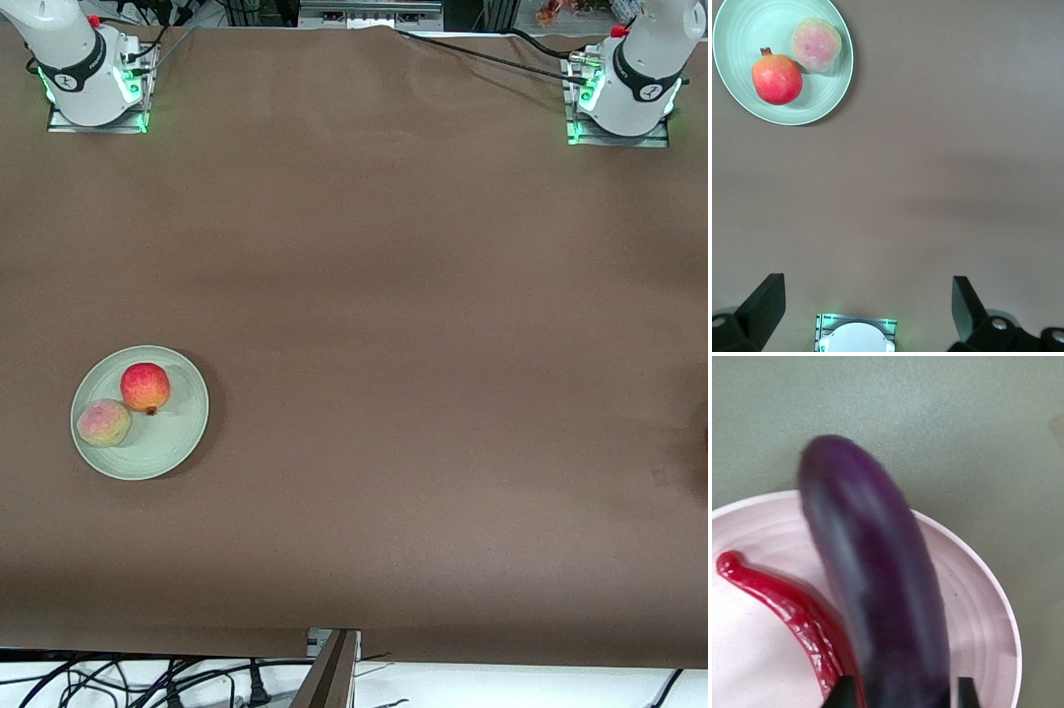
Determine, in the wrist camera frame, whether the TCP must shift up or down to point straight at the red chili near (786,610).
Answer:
up
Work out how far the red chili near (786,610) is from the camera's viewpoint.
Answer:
6.7 inches
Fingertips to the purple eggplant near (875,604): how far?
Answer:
2.1 inches
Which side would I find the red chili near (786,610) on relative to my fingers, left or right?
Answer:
left
